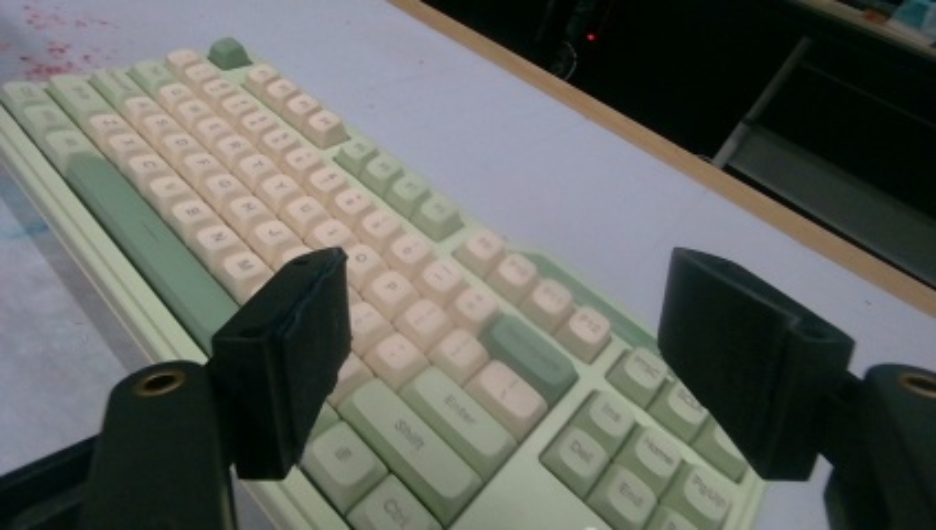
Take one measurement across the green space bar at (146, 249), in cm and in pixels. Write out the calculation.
Real span ~ 1.8 cm
Edges: (131, 262), (170, 230)
Span in the image = sqrt((170 - 131)**2 + (262 - 230)**2) = 50 px
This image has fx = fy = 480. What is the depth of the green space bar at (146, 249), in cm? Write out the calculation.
Depth = focal length * real span / span in the image = 480 * 1.8 / 50 = 17.3 cm
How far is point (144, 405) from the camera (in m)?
0.061
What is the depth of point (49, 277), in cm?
19.3
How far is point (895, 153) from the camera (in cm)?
127.9
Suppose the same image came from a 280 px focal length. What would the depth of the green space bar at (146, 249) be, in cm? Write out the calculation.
Depth = focal length * real span / span in the image = 280 * 1.8 / 50 = 10.1 cm
